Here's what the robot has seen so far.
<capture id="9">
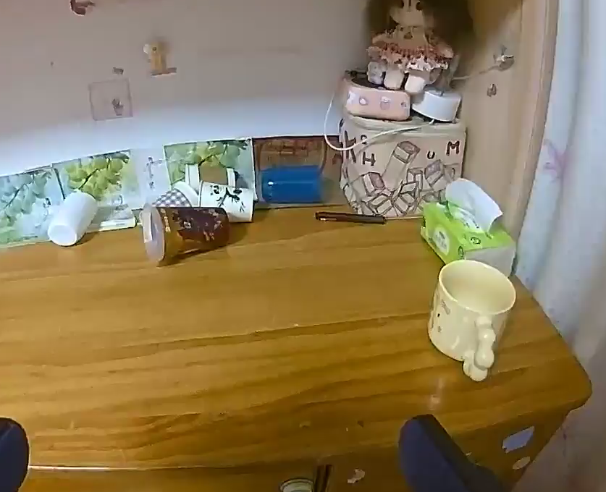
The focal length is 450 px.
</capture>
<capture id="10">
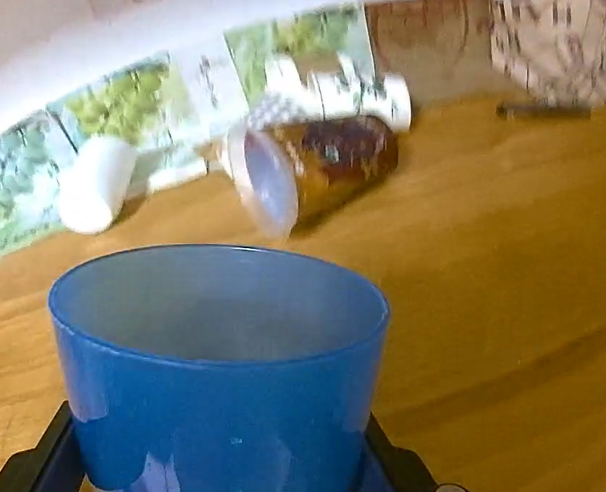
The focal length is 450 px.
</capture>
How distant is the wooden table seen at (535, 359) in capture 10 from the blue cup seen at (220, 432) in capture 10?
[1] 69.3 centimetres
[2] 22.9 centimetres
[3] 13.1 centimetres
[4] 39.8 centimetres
2
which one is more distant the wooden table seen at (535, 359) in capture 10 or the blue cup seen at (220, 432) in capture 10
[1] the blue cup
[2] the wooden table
2
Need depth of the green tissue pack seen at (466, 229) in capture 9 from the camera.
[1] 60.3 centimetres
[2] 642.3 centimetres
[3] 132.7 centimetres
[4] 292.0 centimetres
1
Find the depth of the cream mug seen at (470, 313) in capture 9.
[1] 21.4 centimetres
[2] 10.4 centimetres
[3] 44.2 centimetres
3
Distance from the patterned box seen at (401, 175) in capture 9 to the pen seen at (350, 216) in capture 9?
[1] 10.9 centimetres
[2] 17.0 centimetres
1
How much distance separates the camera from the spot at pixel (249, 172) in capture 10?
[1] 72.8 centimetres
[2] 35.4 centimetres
2
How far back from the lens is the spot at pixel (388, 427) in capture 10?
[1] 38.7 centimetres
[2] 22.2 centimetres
2
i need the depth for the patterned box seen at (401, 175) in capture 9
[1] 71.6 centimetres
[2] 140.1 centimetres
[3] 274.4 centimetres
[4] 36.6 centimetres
1
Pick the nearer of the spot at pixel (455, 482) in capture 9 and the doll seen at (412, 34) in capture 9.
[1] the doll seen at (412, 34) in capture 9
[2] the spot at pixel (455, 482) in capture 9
2
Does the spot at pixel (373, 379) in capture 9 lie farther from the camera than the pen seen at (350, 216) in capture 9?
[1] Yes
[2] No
2
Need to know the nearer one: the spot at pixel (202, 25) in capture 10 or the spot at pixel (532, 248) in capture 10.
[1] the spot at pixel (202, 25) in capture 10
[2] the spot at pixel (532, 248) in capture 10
2
